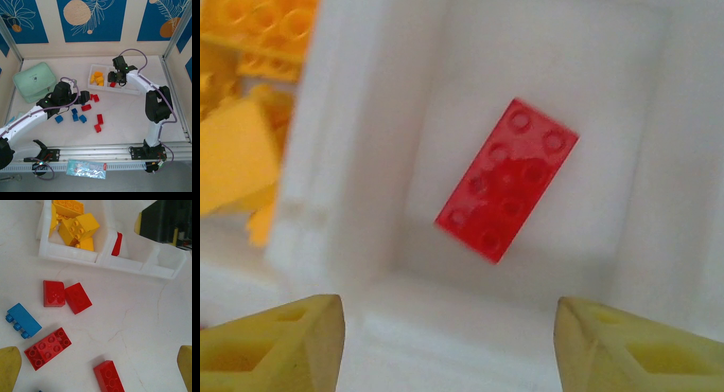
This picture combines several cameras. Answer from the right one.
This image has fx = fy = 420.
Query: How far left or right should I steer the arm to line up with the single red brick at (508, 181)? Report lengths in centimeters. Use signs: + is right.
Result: 2.4
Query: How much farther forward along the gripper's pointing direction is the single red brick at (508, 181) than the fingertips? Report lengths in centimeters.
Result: 8.0
